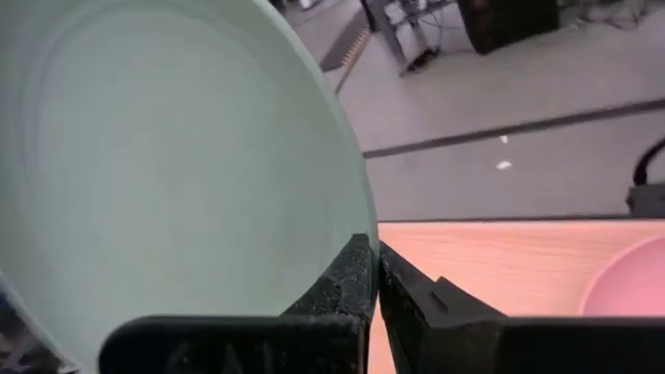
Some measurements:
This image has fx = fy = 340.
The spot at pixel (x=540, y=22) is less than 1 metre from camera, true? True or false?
false

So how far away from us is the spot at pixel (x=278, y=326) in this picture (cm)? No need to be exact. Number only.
4

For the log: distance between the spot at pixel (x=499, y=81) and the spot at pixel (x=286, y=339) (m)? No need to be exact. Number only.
2.17

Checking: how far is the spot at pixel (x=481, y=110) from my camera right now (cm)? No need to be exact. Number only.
181

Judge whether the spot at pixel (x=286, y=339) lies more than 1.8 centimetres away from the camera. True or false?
true

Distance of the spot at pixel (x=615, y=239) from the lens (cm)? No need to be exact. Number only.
27

